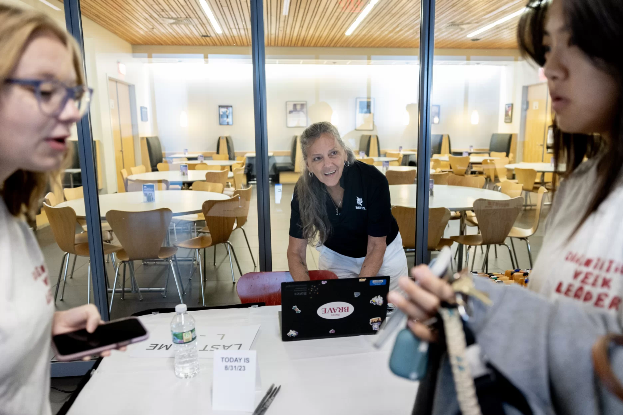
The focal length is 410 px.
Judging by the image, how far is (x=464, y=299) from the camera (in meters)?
0.67

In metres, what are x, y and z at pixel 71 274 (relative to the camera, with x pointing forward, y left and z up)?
(3.58, 2.09, -0.58)

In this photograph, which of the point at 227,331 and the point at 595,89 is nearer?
the point at 595,89

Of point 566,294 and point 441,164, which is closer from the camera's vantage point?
point 566,294

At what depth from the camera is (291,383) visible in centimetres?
130

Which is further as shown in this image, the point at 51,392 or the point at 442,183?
the point at 442,183

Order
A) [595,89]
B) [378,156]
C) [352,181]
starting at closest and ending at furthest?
[595,89] < [352,181] < [378,156]

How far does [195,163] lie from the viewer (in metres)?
3.70

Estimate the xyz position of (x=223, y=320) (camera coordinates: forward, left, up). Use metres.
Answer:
(1.79, 0.38, -0.49)

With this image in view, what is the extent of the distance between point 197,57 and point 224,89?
1.19 ft

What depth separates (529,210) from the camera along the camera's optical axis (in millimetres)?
4102

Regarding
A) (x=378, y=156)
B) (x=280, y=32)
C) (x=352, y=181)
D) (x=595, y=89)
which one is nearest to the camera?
(x=595, y=89)

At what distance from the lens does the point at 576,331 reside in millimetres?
631

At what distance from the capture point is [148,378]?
136 centimetres

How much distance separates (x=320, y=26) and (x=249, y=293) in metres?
2.57

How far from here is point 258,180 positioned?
3162 millimetres

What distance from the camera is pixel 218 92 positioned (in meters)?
3.44

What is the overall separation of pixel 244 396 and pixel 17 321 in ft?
2.01

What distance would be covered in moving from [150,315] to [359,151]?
2.57 m

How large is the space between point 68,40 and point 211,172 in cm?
295

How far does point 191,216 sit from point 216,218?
0.23 m

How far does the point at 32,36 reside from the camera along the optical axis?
2.47 feet

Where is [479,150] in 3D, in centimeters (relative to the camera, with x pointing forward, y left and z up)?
(426, -176, 60)
